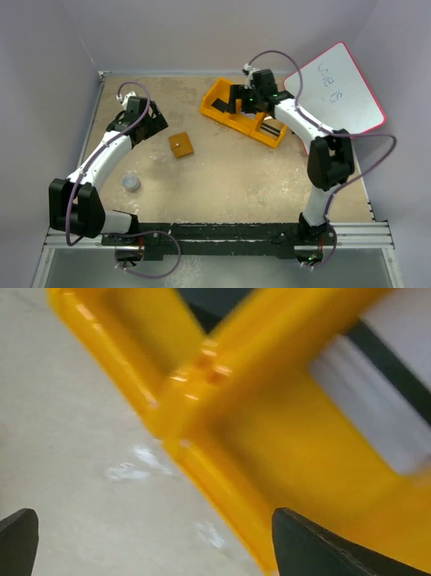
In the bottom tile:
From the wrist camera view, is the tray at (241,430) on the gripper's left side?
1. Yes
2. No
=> 2.
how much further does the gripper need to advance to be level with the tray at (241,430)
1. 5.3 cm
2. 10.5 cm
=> 2.
